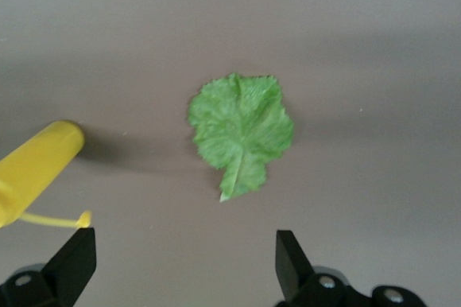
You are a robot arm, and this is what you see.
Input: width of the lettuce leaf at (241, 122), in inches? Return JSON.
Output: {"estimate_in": 4.2}
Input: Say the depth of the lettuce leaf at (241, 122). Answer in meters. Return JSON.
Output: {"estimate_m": 0.353}
